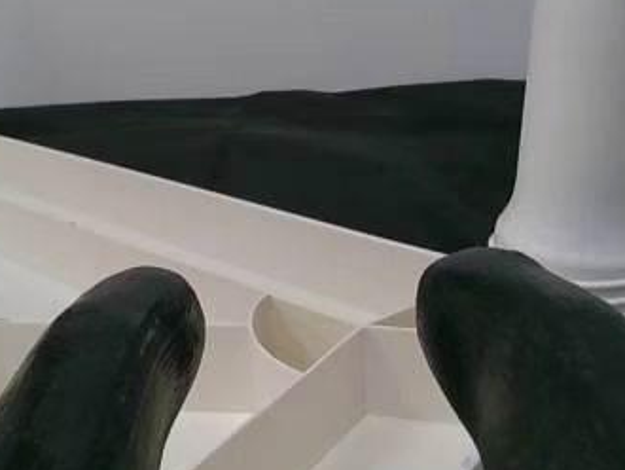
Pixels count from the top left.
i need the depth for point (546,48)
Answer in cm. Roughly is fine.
19
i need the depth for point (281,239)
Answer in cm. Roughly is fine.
24
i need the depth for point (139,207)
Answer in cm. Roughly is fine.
27
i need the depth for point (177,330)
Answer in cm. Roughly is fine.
8
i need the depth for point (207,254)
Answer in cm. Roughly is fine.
26
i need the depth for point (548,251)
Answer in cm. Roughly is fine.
20
